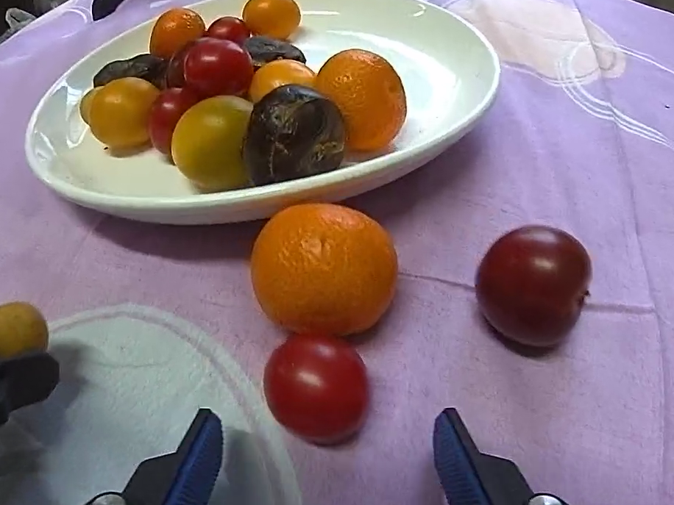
> Trimming the image from the bottom edge upward, which of the red tomato located at (316, 381) or the orange located at (324, 262) stays visible longer?
the orange
> If you slide a card upward over the picture from the bottom, which of the orange located at (324, 262) or the red tomato located at (316, 381) disappears later?
the orange
